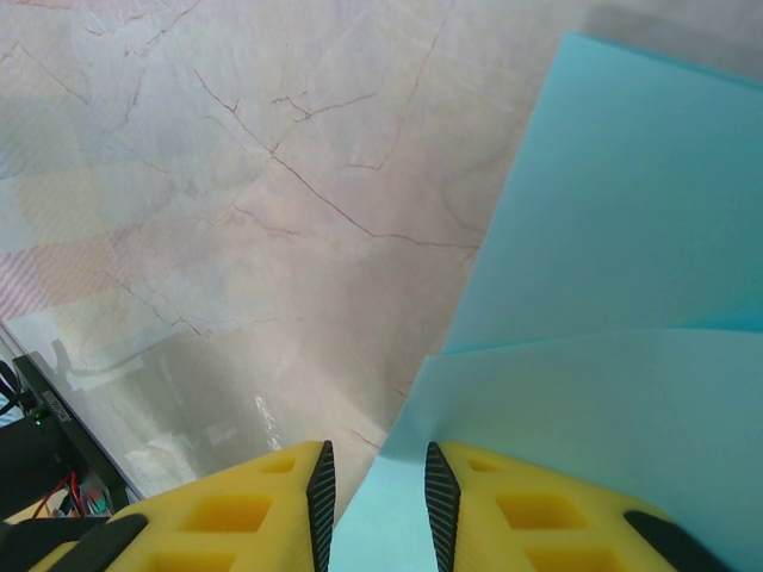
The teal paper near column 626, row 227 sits 6.3 cm from the gripper's fingertips.
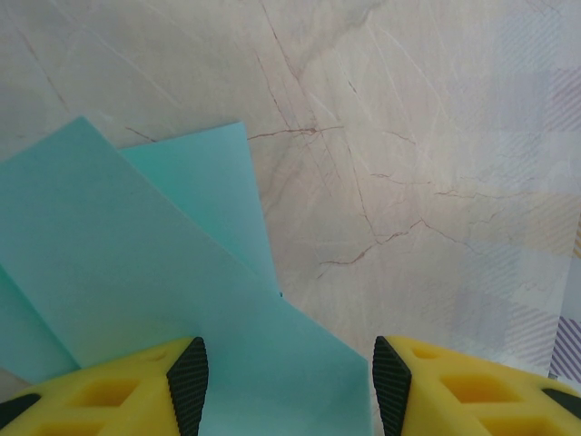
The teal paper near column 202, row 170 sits 5.2 cm from the gripper's fingertips.
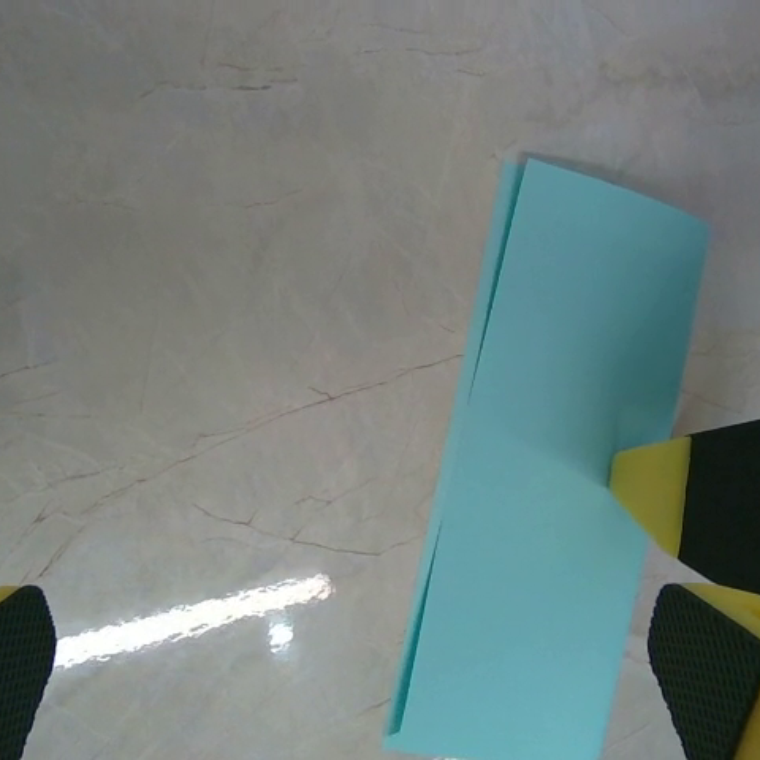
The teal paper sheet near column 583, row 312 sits 16.0 cm from the gripper's fingertips.
